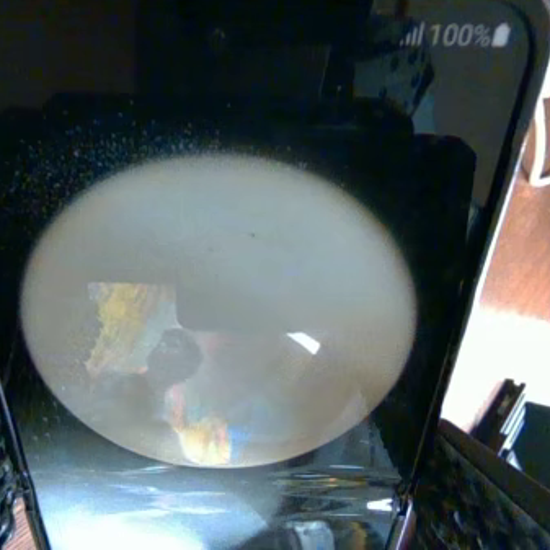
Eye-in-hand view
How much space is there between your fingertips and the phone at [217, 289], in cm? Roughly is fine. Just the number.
4
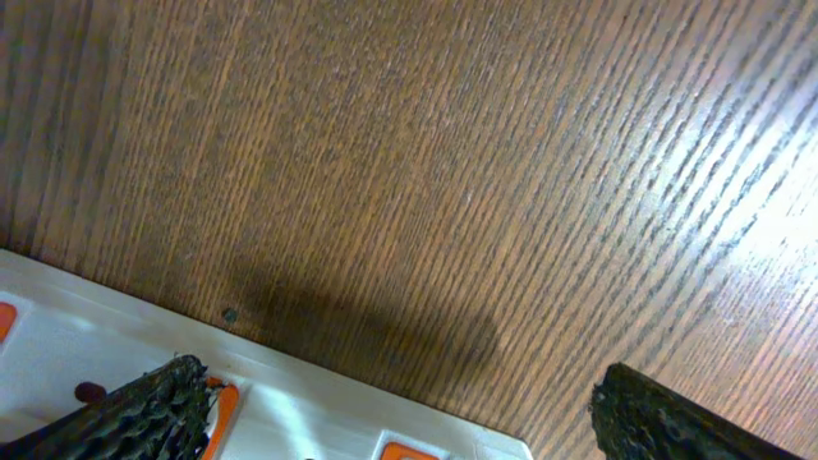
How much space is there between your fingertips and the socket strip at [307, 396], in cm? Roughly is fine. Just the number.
3
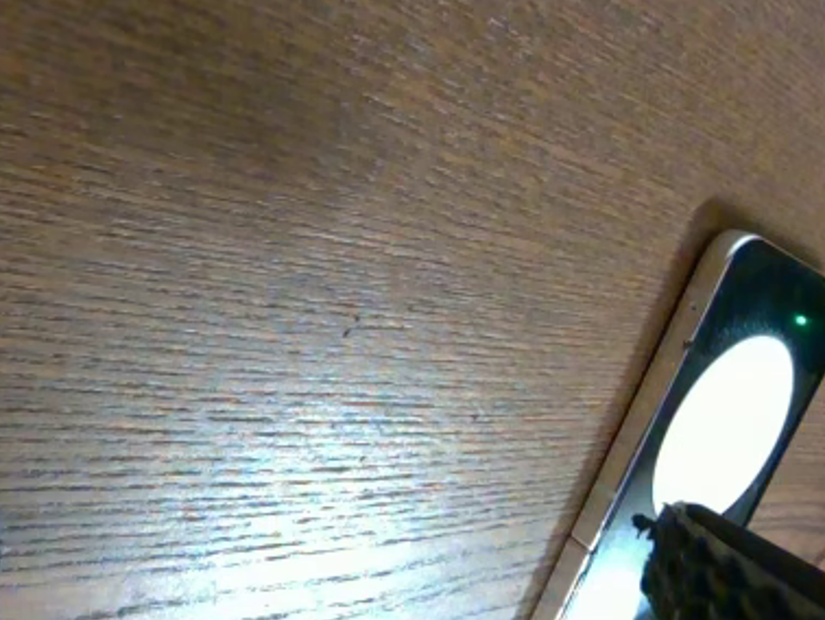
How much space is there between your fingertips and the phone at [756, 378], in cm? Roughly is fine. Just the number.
14
